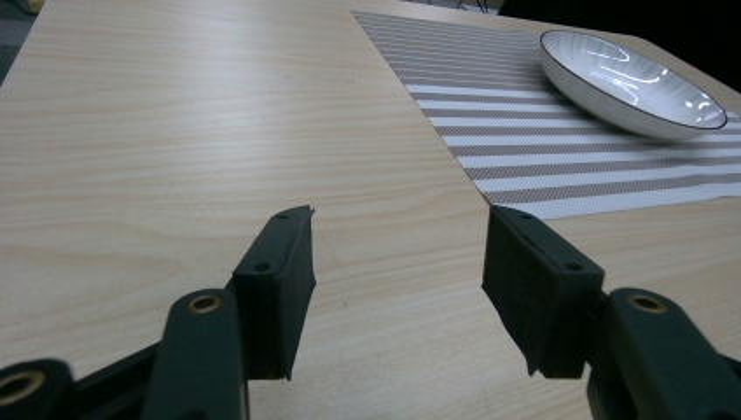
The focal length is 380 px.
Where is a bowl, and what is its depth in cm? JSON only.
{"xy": [631, 83], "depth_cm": 41.7}
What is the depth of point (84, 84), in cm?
21.5
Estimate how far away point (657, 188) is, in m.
0.29
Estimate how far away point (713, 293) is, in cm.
22.2
